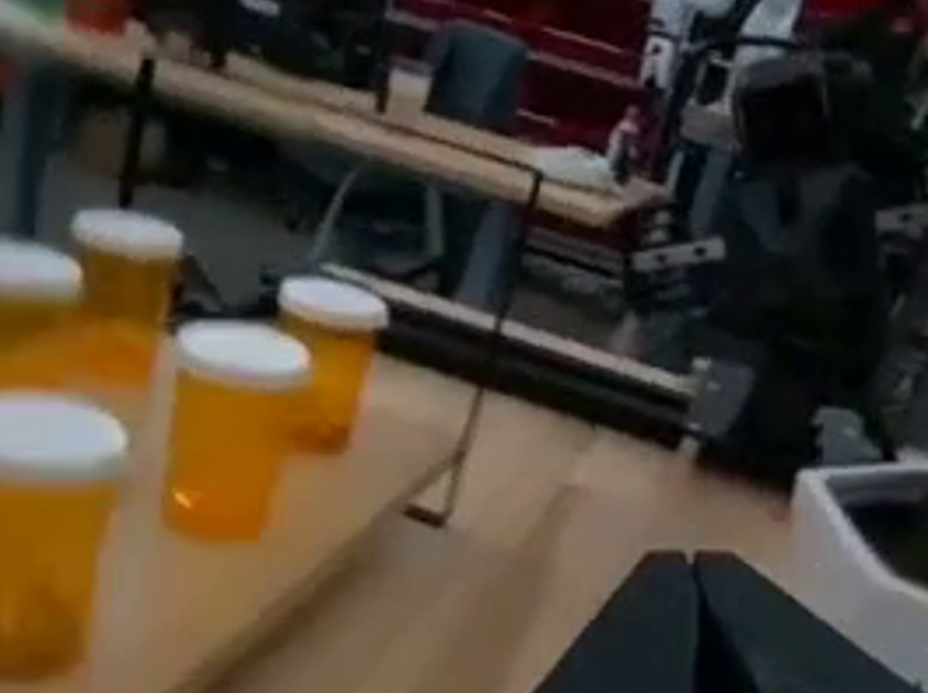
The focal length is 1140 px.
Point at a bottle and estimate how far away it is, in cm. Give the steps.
Location: (36, 498)
Opposite edges: (28, 681), (36, 394)
Span in the image = sqrt((36 - 28)**2 + (681 - 394)**2) = 287 px
Real span ~ 7.7 cm
Distance = focal length * real span / span in the image = 1140 * 7.7 / 287 = 30.6 cm
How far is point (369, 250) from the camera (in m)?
3.597
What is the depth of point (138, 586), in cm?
35.9
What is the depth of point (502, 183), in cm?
217.1
